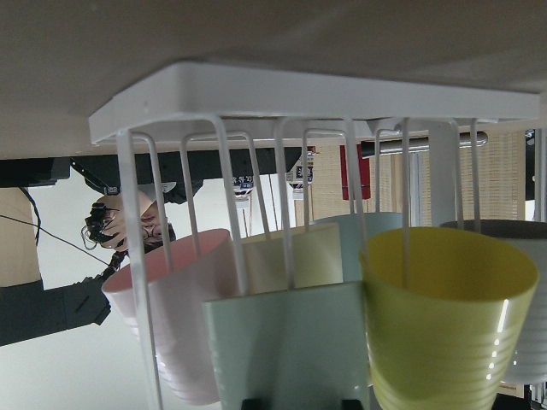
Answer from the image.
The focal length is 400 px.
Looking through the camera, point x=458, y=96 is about 18.3 cm away.
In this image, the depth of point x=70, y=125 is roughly 23.3 cm.
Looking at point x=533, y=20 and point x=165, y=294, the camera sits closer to point x=533, y=20.
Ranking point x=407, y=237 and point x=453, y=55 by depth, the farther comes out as point x=407, y=237.
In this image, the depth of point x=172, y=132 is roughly 23.0 cm.
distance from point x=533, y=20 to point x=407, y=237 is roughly 12.4 cm
